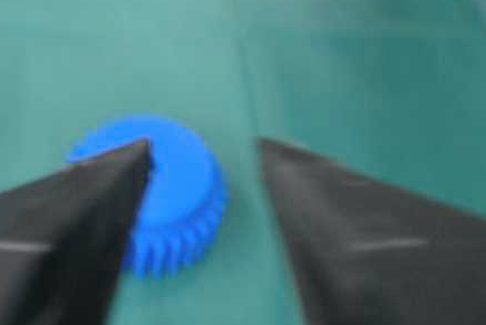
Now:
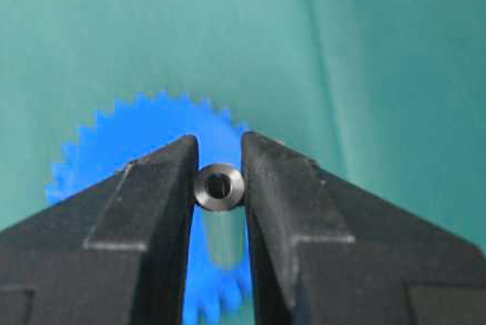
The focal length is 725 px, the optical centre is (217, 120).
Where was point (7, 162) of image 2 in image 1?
[52, 168]
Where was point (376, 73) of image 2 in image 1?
[302, 141]
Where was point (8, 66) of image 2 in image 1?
[58, 117]
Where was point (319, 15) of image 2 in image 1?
[266, 108]
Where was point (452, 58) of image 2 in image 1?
[352, 138]
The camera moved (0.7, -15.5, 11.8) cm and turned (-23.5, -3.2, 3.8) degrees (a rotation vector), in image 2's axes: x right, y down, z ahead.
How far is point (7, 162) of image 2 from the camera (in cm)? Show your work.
Same point in image 1: (52, 168)
Lens distortion: small
With the camera's turn undone = (52, 168) rotated by (23.5, 3.2, -3.8) degrees = (80, -128)
Disparity in y = -128 - 162 = -290 px
Pixels from centre = -128 - 120 = -248 px
Depth = (focal length * move down - pixels from centre * move ahead) / disparity = (725 * (-15.5) - (-248) * 11.8) / (-290) = (-11237.5 - (-2926.4)) / (-290) = -8311.1 / (-290) = 28.7 cm
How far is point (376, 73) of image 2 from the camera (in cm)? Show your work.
Same point in image 1: (302, 141)
Lens distortion: small
With the camera's turn undone = (302, 141) rotated by (23.5, 3.2, -3.8) degrees = (343, -180)
Disparity in y = -180 - 73 = -253 px
Pixels from centre = -180 - 120 = -300 px
Depth = (focal length * move down - pixels from centre * move ahead) / disparity = (725 * (-15.5) - (-300) * 11.8) / (-253) = (-11237.5 - (-3540)) / (-253) = -7697.5 / (-253) = 30.4 cm
